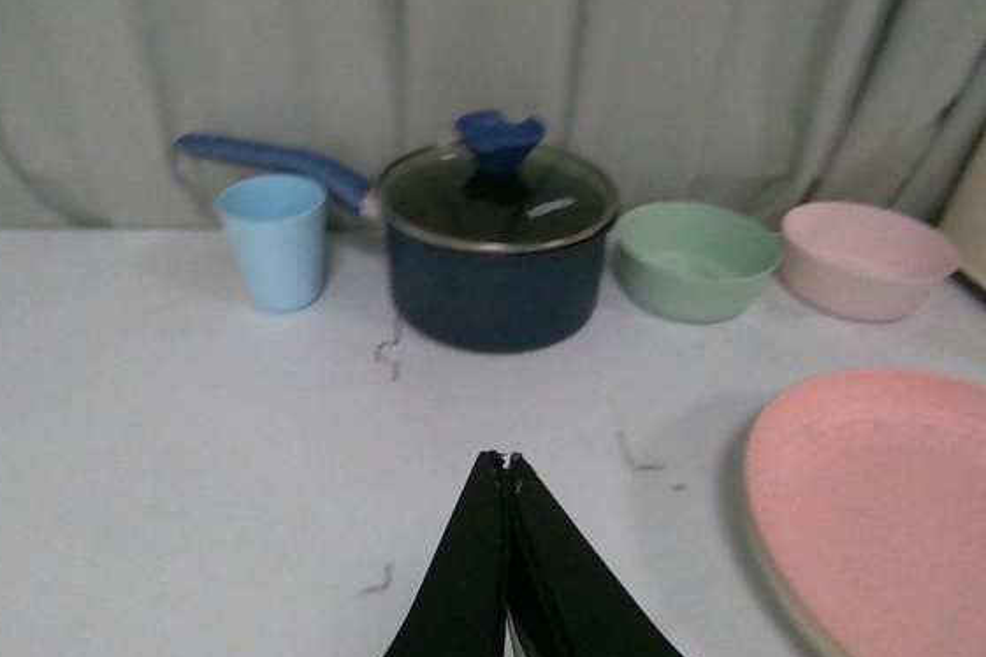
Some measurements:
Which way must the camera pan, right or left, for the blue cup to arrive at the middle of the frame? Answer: left
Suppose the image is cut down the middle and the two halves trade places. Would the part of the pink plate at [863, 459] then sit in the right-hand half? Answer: no
